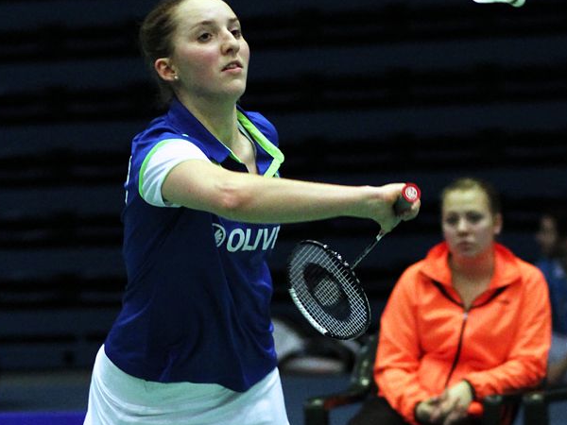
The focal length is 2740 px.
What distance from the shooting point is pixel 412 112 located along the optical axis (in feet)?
57.7

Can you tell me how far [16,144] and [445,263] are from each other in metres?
8.86

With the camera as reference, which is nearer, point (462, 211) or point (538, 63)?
point (462, 211)

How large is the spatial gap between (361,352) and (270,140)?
4.40 metres

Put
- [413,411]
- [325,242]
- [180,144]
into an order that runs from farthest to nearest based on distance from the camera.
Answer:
[325,242]
[413,411]
[180,144]

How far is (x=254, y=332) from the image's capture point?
17.6 ft

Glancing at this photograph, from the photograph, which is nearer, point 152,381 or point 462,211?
point 152,381

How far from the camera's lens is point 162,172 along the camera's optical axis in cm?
485

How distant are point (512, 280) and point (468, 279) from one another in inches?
8.7

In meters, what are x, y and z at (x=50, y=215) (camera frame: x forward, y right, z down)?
(18.11, -1.54, 0.02)

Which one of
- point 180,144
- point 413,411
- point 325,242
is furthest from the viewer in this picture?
point 325,242

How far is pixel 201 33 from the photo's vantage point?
5.30 metres

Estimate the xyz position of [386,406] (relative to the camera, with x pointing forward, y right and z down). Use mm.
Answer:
(9506, 360, 675)

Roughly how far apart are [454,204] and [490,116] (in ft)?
25.5

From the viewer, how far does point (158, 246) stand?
16.9ft

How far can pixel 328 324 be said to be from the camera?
5.59 metres

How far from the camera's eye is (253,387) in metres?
5.38

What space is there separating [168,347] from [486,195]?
14.9 feet

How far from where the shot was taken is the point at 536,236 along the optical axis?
17.2m

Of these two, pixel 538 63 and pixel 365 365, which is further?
pixel 538 63

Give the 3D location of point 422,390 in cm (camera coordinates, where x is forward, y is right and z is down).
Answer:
(944, 48, 61)

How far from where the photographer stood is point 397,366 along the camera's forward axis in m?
9.54

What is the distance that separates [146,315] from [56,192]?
43.1 feet
